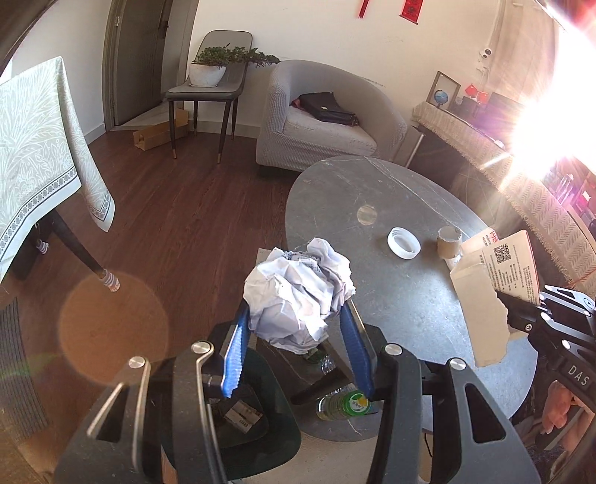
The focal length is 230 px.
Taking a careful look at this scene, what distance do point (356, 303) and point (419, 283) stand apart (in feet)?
0.281

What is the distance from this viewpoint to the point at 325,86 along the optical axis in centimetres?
118.5

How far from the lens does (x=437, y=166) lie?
1.375 meters

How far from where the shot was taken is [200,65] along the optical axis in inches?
33.91

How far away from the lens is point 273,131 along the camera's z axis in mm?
949

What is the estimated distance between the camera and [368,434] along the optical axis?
385 millimetres

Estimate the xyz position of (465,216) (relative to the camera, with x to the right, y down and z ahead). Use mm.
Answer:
(343, -60, 369)

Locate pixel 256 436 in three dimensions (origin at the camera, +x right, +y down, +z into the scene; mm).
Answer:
(-101, 478, 422)

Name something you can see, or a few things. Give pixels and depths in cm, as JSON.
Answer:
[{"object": "dark bin", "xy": [261, 428], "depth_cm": 43.8}, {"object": "green-capped plastic bottle", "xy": [343, 406], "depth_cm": 30.7}, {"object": "round grey stone table", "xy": [373, 194], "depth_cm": 30.8}]

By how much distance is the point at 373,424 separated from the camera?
40.4 centimetres

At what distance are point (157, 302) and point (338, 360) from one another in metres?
0.675

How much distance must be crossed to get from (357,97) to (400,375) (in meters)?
1.476

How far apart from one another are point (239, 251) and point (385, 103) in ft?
3.452

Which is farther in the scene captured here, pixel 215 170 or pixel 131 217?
pixel 215 170

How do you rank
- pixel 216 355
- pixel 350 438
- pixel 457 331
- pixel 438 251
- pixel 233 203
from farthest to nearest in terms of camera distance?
pixel 233 203, pixel 350 438, pixel 438 251, pixel 457 331, pixel 216 355

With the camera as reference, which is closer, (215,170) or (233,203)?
(233,203)

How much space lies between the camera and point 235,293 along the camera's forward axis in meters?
0.720

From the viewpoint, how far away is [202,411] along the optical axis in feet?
0.153
